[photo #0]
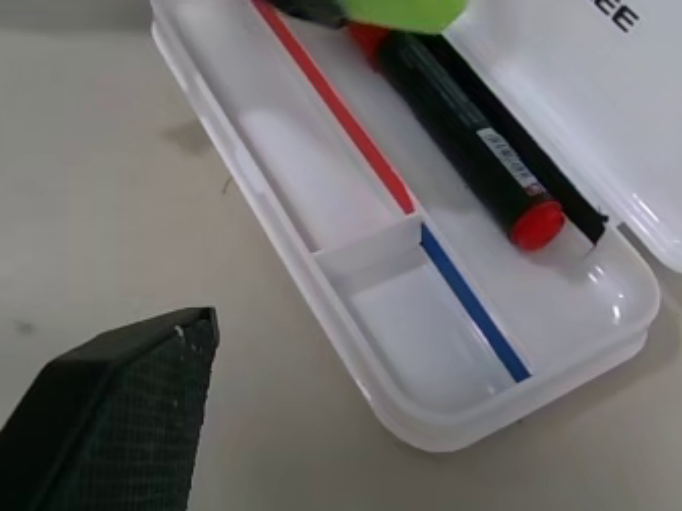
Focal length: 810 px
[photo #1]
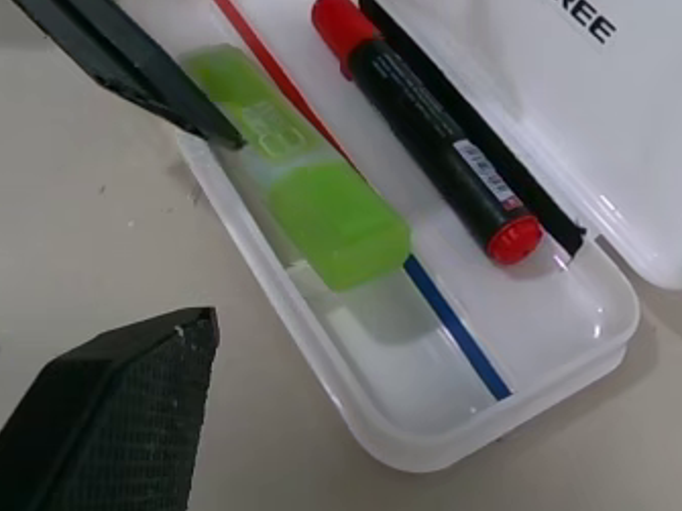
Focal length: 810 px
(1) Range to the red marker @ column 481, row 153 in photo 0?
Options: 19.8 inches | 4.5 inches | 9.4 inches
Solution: 9.4 inches
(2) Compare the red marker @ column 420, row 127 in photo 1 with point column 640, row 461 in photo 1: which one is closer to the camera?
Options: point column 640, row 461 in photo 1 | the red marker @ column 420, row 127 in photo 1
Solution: point column 640, row 461 in photo 1
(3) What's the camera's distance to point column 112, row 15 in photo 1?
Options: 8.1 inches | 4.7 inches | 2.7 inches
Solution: 8.1 inches
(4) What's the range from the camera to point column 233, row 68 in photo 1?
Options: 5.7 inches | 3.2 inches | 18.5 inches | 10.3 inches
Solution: 10.3 inches
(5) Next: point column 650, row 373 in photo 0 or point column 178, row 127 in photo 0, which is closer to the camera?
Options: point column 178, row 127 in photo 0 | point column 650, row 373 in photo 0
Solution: point column 650, row 373 in photo 0
